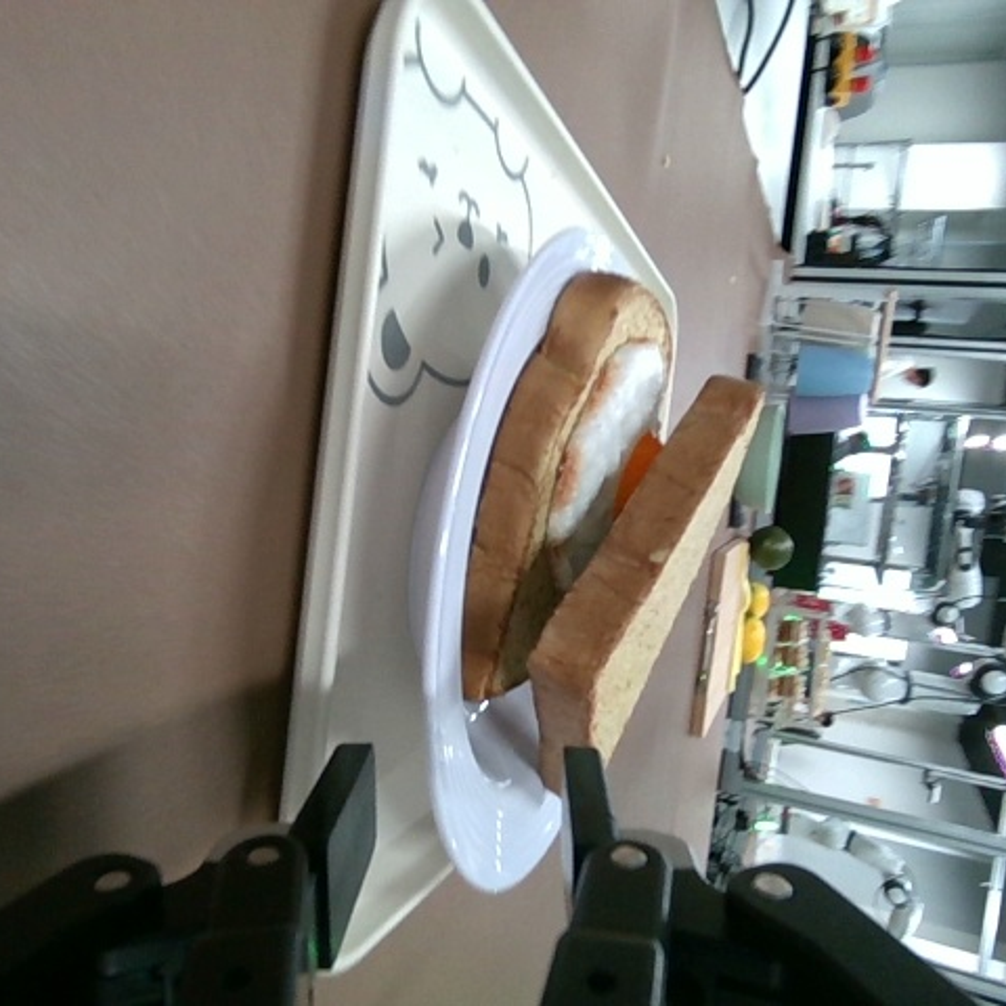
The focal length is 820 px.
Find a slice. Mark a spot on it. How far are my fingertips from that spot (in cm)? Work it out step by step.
Where the fingertips would meet: pixel (469, 819), depth ≈ 16.4 cm
Slice: pixel (594, 654), depth ≈ 21.5 cm
Forward = object depth - fingertip depth = 21.5 - 16.4 = 5.1 cm
Right of the fingertips ≈ 3.0 cm
Down from the fingertips ≈ -2.4 cm
Distance = √(forward² + right² + down²) = √(5.1² + 3.0² + (-2.4)²) = 6.4 cm
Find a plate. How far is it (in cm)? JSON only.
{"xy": [497, 816], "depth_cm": 23.9}
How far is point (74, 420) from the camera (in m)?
0.14
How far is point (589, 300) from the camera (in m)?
0.24
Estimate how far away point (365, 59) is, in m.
0.20
